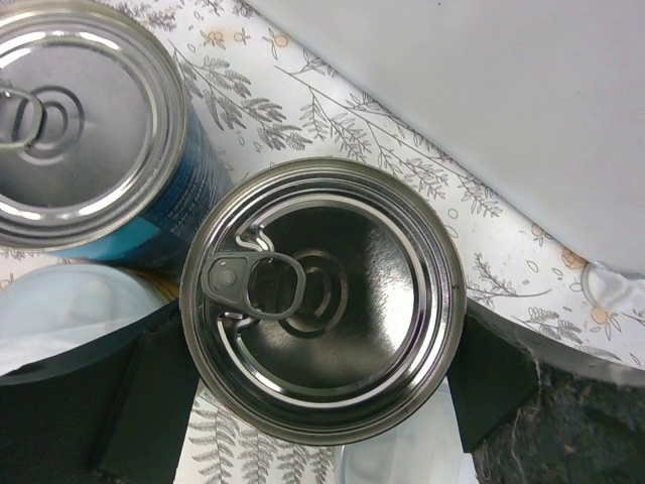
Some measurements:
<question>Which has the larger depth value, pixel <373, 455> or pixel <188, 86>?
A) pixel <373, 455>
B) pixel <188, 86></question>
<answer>B</answer>
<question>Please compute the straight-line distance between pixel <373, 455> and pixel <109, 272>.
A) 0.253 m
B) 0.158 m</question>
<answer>B</answer>
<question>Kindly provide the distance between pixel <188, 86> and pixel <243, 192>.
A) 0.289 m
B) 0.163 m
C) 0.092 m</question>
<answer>B</answer>
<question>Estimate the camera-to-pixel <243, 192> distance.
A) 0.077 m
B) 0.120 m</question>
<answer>B</answer>
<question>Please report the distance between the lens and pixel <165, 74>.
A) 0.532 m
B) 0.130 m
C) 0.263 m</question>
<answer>B</answer>
